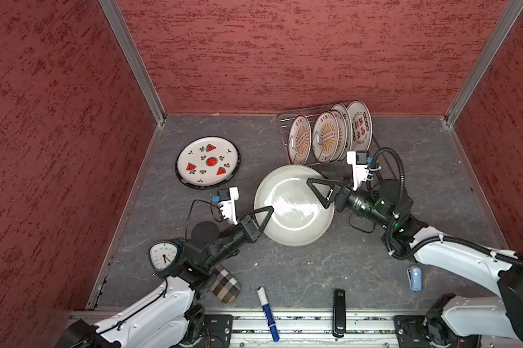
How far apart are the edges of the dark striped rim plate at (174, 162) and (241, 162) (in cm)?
23.7
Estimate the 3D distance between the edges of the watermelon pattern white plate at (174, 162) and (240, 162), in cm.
23.1
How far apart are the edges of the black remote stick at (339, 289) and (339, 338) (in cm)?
10.7
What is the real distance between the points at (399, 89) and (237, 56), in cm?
62.9
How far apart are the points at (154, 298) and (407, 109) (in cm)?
111.2
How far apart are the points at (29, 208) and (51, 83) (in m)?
0.287
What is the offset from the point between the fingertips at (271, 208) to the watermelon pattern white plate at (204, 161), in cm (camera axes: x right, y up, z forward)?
-25.7, 10.4, 29.1
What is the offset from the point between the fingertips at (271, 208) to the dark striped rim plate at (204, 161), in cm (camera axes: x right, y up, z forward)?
-25.7, 10.4, 29.1
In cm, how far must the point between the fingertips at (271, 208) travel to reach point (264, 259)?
18.5
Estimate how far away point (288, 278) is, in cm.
84.0
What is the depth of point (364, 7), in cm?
92.8
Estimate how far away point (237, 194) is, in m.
0.748
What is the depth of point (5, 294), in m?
0.595
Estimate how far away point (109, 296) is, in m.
0.810
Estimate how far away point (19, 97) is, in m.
0.626
